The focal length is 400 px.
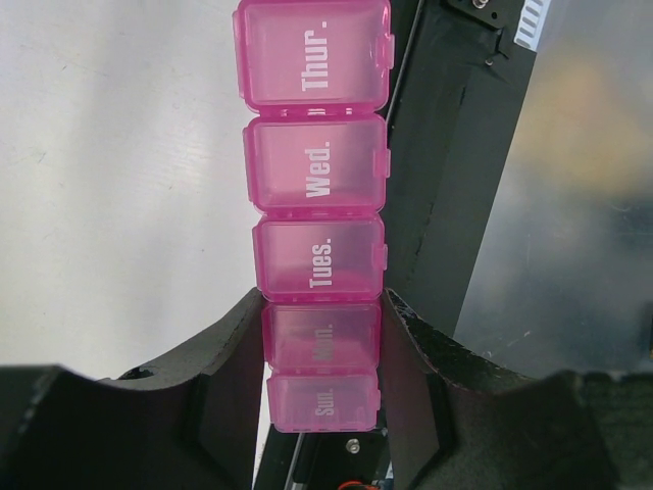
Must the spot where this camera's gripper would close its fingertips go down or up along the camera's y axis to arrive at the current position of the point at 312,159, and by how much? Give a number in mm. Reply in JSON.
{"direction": "up", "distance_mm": 42}

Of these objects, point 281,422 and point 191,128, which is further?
point 191,128

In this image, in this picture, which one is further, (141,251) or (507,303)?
(507,303)

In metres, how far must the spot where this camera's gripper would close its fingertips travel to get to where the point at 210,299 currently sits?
0.220

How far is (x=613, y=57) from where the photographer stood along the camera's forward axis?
1.402 ft

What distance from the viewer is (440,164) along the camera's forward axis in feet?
1.257

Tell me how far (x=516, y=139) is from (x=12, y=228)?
1.480 feet

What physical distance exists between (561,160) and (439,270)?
183 mm

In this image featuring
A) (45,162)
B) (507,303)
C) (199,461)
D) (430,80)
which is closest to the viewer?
(199,461)

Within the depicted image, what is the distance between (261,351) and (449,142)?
321 millimetres

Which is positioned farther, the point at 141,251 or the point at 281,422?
the point at 141,251

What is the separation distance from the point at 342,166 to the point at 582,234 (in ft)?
1.430

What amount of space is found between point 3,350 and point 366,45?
0.354m

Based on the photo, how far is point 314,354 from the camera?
0.136m

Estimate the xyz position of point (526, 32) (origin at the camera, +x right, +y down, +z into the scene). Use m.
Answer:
(0.196, -0.216, 0.391)

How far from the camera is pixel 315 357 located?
137mm

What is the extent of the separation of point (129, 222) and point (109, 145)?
2.36 inches

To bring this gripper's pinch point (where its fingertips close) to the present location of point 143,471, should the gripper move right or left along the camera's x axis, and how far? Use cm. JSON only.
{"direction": "left", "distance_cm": 2.4}

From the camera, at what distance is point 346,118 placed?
0.352 ft

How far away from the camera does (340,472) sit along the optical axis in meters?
0.400

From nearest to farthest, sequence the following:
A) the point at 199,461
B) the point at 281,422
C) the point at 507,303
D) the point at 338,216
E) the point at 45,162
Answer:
the point at 199,461 → the point at 338,216 → the point at 281,422 → the point at 45,162 → the point at 507,303

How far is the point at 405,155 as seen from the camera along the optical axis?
372mm

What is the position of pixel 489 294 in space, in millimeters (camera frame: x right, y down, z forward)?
(169, 45, 420)

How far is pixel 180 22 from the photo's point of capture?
307 mm

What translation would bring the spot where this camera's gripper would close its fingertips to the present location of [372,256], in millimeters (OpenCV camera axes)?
(15, -15, -27)

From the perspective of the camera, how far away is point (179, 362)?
8.1 centimetres

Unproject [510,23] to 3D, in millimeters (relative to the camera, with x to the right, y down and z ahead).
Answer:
(176, -220, 383)
